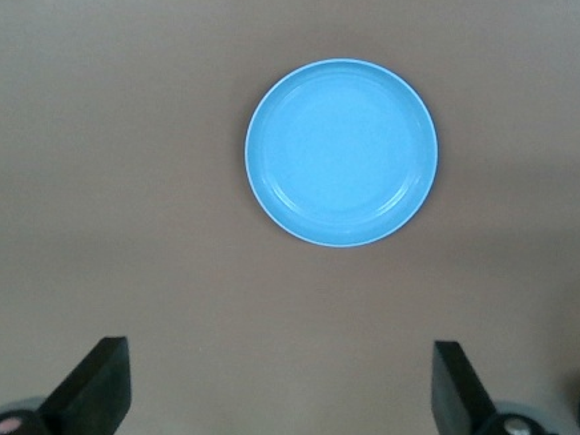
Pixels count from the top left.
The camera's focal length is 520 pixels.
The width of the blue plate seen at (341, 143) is 19.8 cm.
